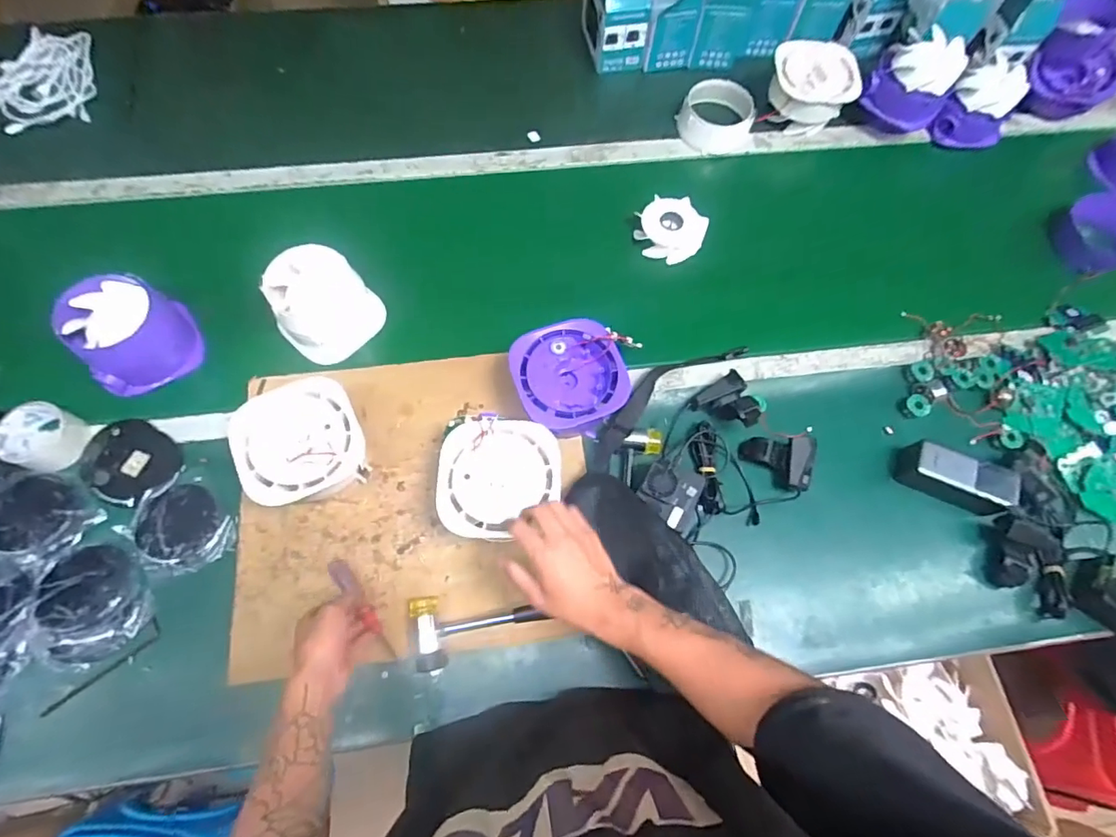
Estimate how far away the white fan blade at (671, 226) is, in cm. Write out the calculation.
Opposite edges: (633, 230), (707, 230)
True size ≈ 12.0 cm
Size in the image = 707 - 633 = 74 px
Focal length ≈ 530 px
Depth = focal length · true size / size in the image = 530 · 12.0 / 74 = 85.9 cm
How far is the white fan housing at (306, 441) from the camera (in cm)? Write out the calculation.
Opposite edges: (233, 462), (358, 421)
True size ≈ 16.5 cm
Size in the image = √((358 - 233)² + (462 - 421)²) = 132 px
Depth = focal length · true size / size in the image = 530 · 16.5 / 132 = 66.2 cm
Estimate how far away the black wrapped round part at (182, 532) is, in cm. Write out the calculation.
Opposite edges: (130, 527), (234, 527)
True size ≈ 13.2 cm
Size in the image = 234 - 130 = 104 px
Depth = focal length · true size / size in the image = 530 · 13.2 / 104 = 67.3 cm
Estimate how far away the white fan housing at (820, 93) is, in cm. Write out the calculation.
Opposite edges: (809, 40), (809, 135)
True size ≈ 16.9 cm
Size in the image = 135 - 40 = 95 px
Depth = focal length · true size / size in the image = 530 · 16.9 / 95 = 94.3 cm
